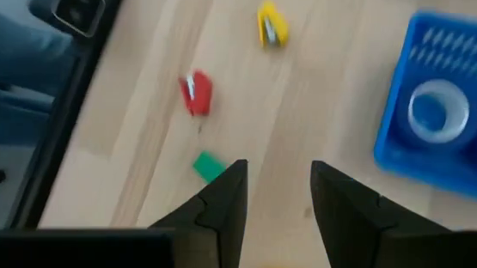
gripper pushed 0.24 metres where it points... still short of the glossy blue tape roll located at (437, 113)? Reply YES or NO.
NO.

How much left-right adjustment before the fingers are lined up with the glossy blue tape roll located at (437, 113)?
0.14 metres right.

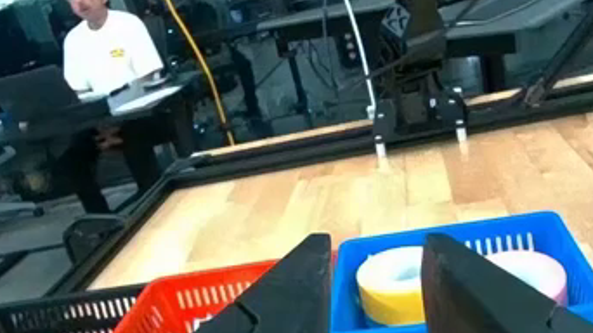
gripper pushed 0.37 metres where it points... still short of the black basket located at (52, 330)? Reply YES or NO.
NO.

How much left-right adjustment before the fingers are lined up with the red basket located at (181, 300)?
0.12 metres left.

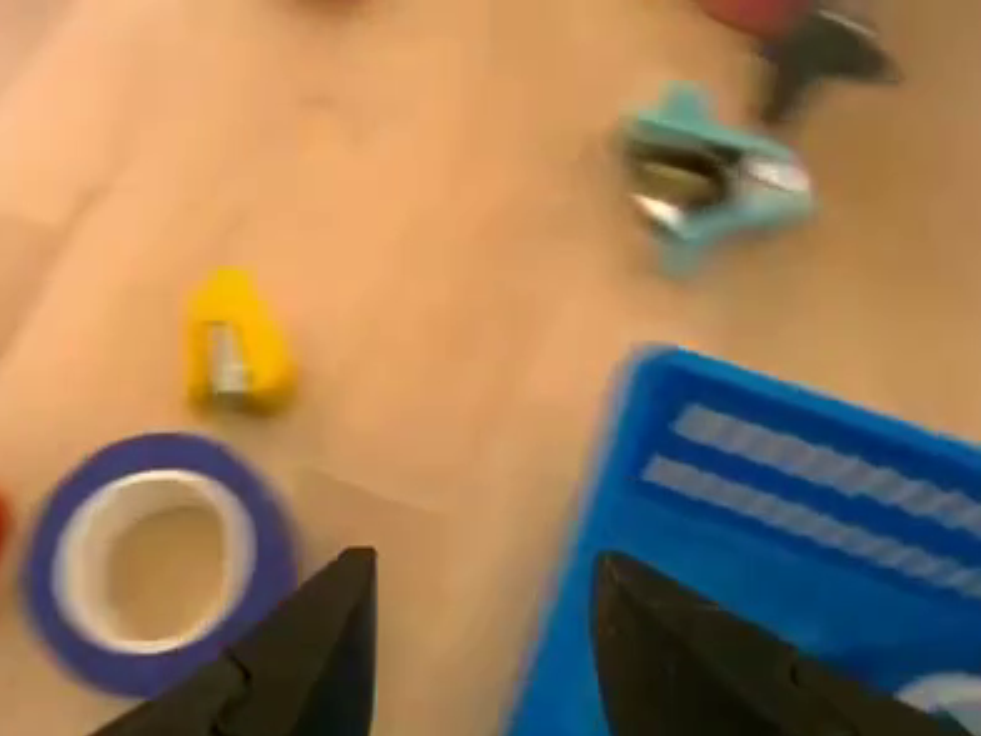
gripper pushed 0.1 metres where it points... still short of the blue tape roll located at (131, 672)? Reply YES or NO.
NO.

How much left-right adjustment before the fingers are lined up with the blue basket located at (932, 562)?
0.11 metres right.

